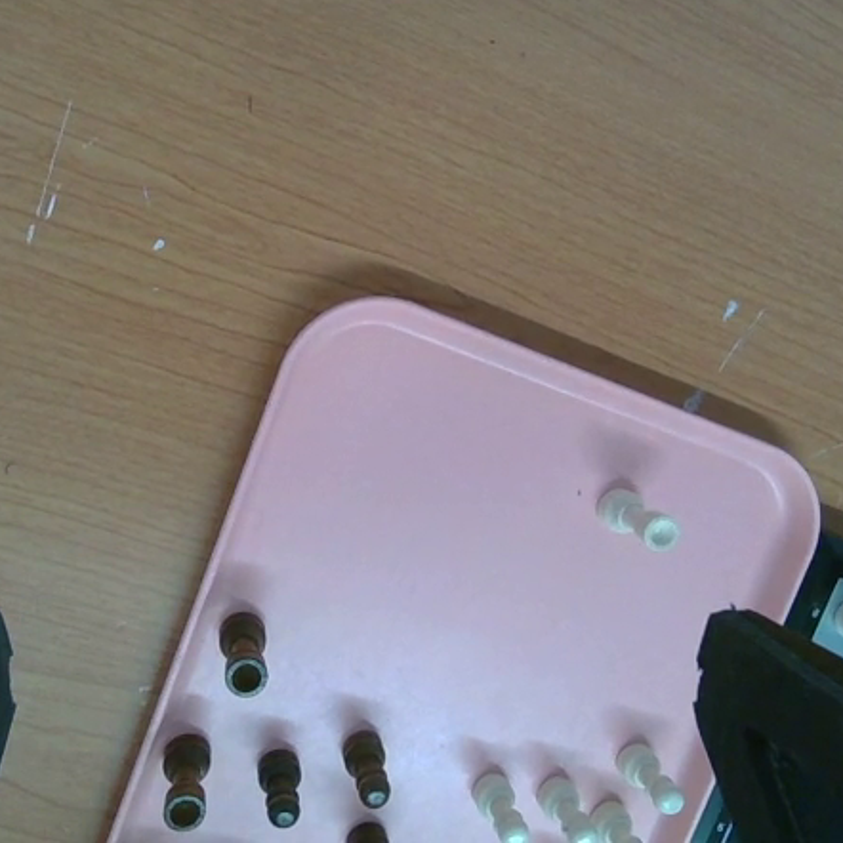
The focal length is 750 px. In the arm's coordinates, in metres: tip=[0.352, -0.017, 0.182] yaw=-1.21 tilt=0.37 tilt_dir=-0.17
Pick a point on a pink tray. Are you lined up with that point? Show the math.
Pink tray: at (443, 590)
Spot straight below the gripper: (265, 437)
Offset right in the picture ≈ 0.065 m
Offset up in the picture ≈ -0.062 m
Picture right, in the arm's axes = (cos(yaw), sin(yaw)) = (cos(-1.21), sin(-1.21)) = (0.353, -0.936)
Picture up, in the arm's axes = (-sin(yaw), cos(yaw)) = (0.936, 0.353)
Move = offset right × picture right + offset up × picture up = 0.065 × (0.353, -0.936) + (-0.062) × (0.936, 0.353) = (-0.035, -0.083) m
New position = tip + move = (0.352, -0.017) + (-0.035, -0.083) = (0.317, -0.100) m
Distance to move = √((-0.035)² + (-0.083)²) = 0.090 m
Lined up (within 0.02 m)? 0.090 ≥ 0.02, so no
